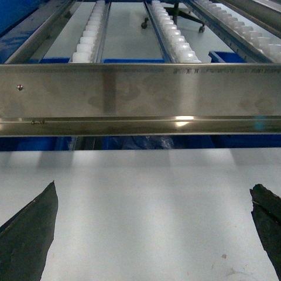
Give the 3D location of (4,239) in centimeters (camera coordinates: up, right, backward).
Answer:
(-2.9, -4.0, -6.8)

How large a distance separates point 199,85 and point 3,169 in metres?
0.311

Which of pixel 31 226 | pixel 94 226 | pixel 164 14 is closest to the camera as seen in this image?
pixel 31 226

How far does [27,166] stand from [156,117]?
22.0 centimetres

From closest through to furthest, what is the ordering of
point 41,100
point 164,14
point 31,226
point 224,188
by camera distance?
1. point 31,226
2. point 41,100
3. point 224,188
4. point 164,14

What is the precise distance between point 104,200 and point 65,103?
0.147 m

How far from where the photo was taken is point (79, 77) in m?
0.245

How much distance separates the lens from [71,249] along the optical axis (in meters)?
0.283

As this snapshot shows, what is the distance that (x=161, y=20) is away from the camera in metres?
0.536

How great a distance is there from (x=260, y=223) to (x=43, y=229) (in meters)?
0.084

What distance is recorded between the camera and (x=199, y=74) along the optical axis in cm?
25.4

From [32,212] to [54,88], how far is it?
19.7cm

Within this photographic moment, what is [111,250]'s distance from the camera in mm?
285

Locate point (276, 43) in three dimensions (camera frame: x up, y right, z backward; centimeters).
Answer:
(16.7, 23.1, -41.5)

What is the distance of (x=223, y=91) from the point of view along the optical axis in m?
0.269

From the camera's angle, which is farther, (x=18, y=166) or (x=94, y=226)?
(x=18, y=166)

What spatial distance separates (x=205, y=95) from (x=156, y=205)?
162mm

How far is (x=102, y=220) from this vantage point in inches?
12.25

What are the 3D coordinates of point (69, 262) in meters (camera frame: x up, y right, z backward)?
(-0.145, -0.084, -0.273)

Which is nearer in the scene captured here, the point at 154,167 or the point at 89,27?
the point at 154,167

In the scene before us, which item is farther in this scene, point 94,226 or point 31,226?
point 94,226

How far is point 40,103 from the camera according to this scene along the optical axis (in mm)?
262

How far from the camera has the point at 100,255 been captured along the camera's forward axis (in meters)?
0.281
